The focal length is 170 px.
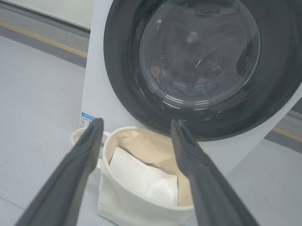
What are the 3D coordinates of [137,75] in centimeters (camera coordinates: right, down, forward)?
(-4.1, -11.3, 51.0)

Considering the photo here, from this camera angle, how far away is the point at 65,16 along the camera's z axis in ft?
4.587

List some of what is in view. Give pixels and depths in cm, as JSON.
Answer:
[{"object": "door", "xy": [285, 53], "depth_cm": 37.6}, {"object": "cream basket", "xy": [129, 209], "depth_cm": 44.6}]

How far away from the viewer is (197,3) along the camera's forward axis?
0.400 meters

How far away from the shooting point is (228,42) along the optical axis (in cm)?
43.0

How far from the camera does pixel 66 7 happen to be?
1.354 meters

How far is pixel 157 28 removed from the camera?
1.493ft

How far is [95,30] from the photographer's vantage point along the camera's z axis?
18.29 inches

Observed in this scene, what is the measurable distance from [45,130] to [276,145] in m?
1.395

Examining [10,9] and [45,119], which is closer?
[45,119]

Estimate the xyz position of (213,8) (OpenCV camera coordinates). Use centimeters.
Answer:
(15.0, -25.1, 39.9)

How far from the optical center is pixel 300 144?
3.881 ft

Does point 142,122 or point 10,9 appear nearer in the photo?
point 142,122

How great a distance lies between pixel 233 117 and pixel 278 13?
0.264 m

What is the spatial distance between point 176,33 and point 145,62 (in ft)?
0.401

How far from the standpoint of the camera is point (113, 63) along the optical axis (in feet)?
1.556

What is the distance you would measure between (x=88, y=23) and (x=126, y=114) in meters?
1.181
